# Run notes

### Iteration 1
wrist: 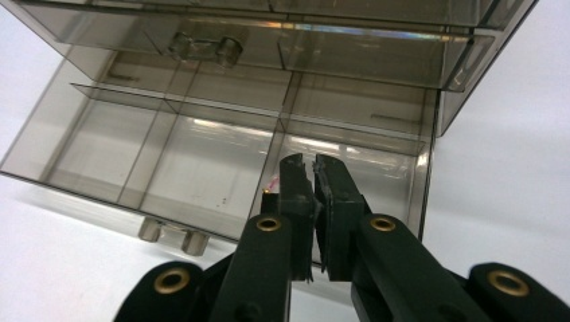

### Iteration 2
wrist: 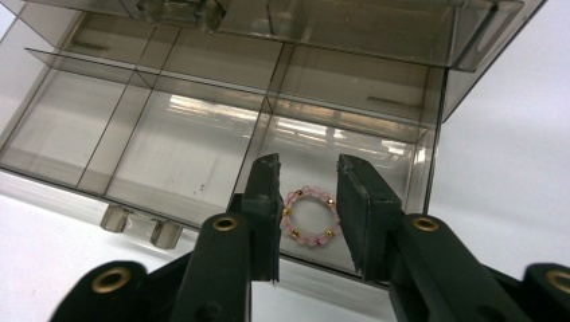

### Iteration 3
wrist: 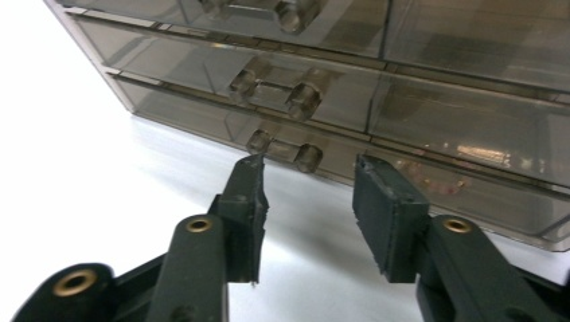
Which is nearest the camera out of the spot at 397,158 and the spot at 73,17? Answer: The spot at 397,158
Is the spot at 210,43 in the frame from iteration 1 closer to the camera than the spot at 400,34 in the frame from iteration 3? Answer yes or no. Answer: No
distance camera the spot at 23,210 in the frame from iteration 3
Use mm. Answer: 158 millimeters
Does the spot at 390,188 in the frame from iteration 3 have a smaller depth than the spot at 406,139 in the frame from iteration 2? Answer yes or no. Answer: Yes
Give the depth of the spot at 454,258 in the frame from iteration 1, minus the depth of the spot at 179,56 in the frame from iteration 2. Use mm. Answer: -42 millimeters
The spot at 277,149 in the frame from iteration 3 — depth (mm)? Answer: 140 millimeters
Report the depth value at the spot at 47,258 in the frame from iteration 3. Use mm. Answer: 139 millimeters
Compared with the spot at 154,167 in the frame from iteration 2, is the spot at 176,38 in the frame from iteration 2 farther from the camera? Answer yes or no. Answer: Yes
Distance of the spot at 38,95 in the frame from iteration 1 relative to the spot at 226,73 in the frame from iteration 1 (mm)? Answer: 150 millimeters
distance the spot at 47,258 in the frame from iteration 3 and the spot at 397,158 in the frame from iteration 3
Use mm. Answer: 166 millimeters
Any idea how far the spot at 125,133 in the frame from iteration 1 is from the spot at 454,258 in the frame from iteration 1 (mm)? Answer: 201 millimeters
